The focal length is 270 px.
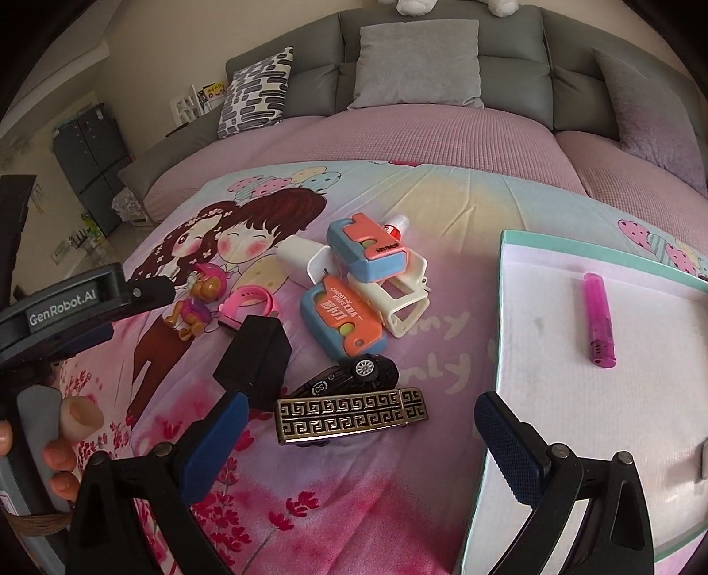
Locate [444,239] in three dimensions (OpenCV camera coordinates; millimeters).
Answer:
(76, -66, 229)

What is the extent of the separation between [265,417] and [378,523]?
0.10 m

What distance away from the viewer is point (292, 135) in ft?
2.00

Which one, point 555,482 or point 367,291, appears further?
point 367,291

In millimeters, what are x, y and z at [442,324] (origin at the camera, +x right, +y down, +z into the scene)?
(57, 8, 180)

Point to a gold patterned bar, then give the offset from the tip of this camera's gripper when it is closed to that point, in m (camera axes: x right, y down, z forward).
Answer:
[349, 413], offset (-0.006, 0.012, -0.006)

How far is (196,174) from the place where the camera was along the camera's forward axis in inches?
27.87

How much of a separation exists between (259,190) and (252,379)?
33.5 cm

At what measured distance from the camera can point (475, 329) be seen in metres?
0.17

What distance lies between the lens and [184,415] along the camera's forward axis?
168mm

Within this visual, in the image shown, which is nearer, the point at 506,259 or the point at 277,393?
the point at 277,393

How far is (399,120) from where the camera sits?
0.50 meters

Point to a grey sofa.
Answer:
(508,53)

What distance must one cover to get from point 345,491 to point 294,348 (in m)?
0.10

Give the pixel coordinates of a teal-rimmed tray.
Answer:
(505, 336)

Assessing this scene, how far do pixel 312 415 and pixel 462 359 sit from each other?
0.10m

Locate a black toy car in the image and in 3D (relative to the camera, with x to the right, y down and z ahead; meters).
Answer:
(354, 374), at (-0.002, 0.032, 0.139)

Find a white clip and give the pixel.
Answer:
(398, 297)

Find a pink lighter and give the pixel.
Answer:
(598, 318)

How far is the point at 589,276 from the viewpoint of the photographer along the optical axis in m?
0.16

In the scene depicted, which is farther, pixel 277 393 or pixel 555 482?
pixel 277 393

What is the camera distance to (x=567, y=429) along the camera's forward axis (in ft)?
0.37

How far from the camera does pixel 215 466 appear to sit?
71 mm
